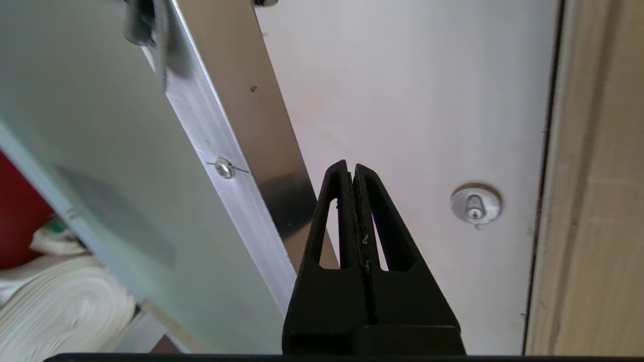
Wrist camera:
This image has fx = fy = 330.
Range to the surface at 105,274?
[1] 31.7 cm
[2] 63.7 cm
2
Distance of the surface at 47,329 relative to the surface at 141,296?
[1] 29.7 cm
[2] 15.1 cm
2
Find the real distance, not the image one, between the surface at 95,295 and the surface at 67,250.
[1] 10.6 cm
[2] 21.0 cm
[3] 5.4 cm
1
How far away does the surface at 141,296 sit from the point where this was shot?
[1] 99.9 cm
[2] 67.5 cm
2
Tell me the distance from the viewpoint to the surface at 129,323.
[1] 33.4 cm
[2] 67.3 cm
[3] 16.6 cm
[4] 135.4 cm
2
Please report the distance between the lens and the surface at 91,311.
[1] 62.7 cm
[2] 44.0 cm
1
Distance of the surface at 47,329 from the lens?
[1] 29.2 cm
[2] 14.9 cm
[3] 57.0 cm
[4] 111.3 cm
3
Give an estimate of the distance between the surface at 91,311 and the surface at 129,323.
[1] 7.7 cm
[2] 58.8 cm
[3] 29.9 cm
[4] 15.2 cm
1
